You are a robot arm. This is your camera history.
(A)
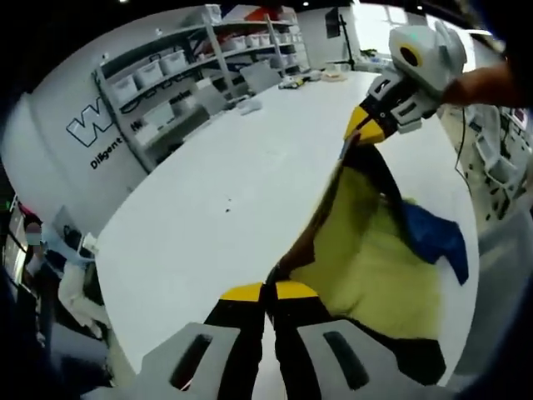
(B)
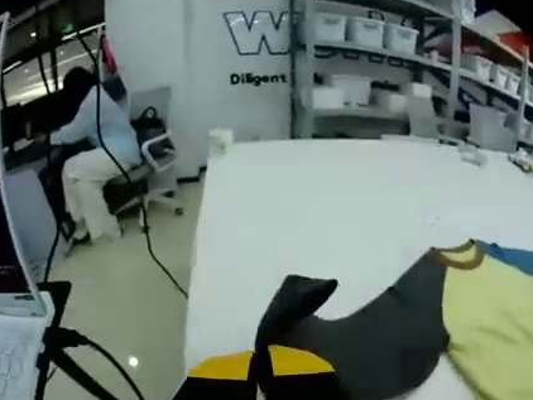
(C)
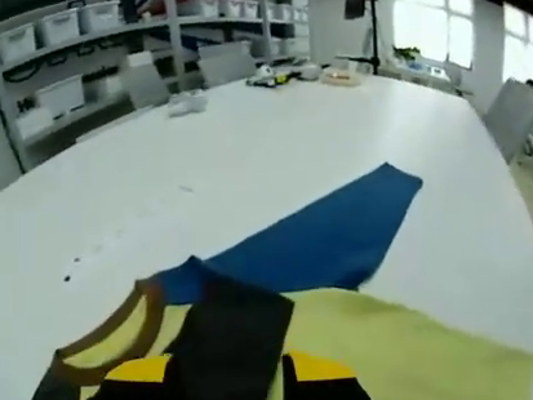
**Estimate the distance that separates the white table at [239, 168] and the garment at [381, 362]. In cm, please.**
about 37.7 centimeters

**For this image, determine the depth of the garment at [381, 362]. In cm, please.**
about 18.7 centimeters

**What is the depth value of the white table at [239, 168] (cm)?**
about 47.9 centimeters

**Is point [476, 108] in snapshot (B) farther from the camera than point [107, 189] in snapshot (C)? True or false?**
true

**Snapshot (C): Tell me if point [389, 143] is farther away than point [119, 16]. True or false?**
false

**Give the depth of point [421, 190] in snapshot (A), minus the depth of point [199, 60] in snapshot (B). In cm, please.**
-190.0 centimeters

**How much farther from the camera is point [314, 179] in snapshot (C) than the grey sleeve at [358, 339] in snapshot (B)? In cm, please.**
16.5 centimeters

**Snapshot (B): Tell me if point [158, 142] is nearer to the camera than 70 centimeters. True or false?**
false

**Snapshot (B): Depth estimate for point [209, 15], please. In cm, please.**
about 200.5 centimeters

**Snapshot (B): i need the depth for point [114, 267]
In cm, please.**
about 148.0 centimeters

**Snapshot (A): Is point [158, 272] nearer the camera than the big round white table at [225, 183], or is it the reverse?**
point [158, 272]

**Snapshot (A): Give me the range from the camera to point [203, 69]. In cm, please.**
about 215.7 centimeters

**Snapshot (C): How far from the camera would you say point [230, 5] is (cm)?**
about 245.9 centimeters

